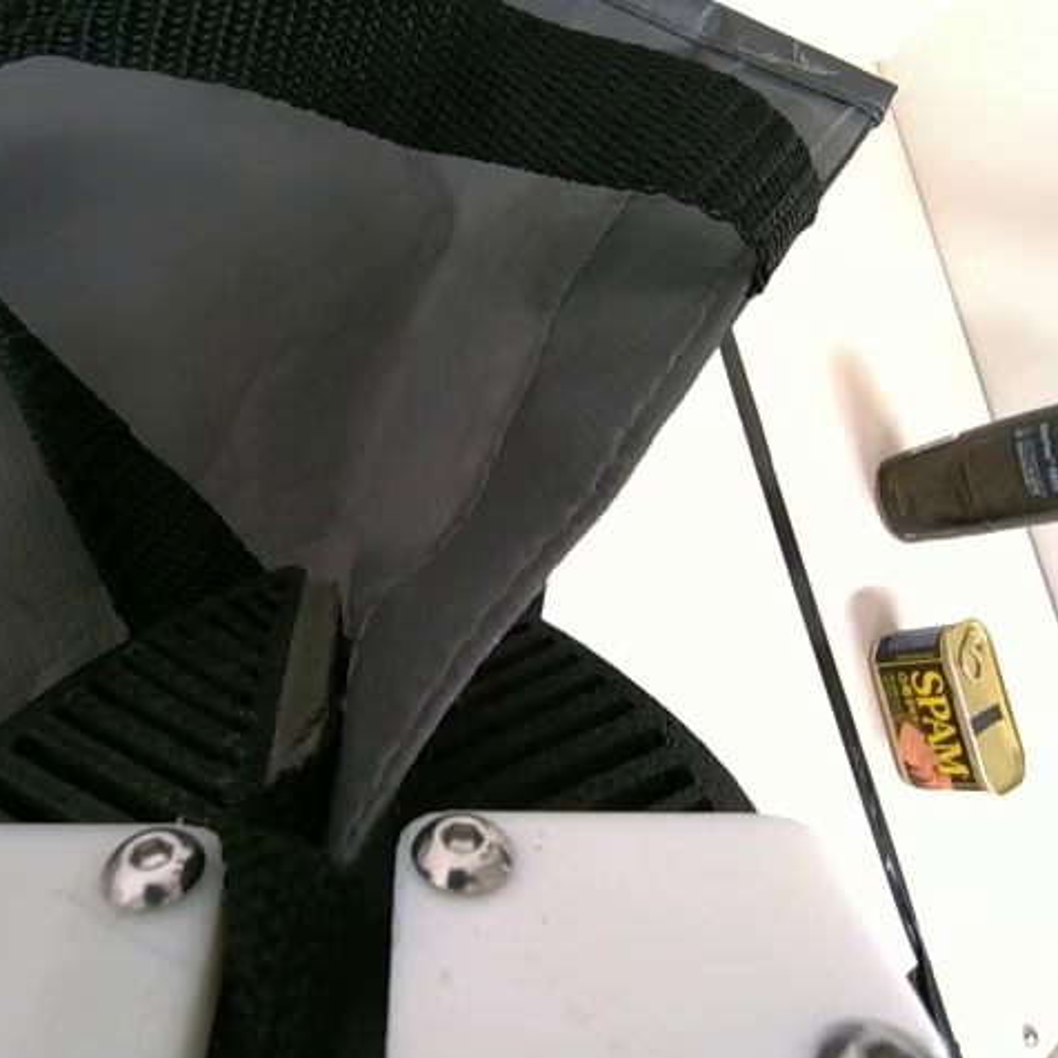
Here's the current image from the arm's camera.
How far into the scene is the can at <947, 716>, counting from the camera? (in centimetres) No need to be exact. About 49 cm
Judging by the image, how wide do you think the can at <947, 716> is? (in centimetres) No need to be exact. About 7 cm
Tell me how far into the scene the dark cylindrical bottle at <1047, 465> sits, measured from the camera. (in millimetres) About 475 mm
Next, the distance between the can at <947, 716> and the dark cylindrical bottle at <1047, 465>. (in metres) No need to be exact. About 0.15 m
